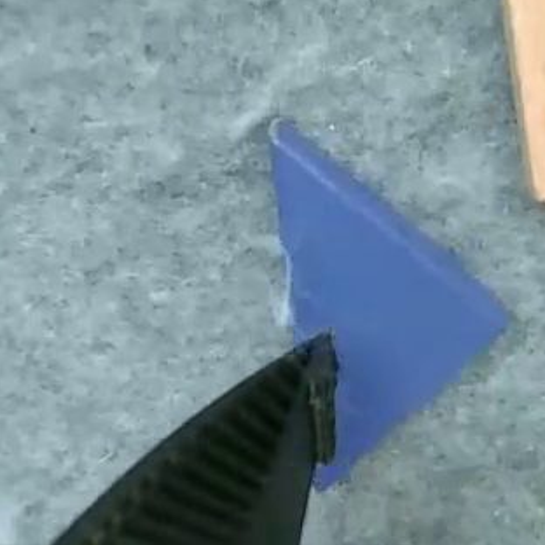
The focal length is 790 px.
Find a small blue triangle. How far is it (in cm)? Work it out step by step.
Location: (406, 317)
Opposite edges: (291, 305), (473, 278)
Apparent span = sqrt((473 - 291)^2 + (305 - 278)^2) = 184 px
True span ≈ 3.0 cm
Depth = focal length * true span / apparent span = 790 * 3.0 / 184 = 12.9 cm
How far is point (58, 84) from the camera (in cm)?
11.9
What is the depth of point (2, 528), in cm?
15.5
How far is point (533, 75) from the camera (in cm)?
10.9
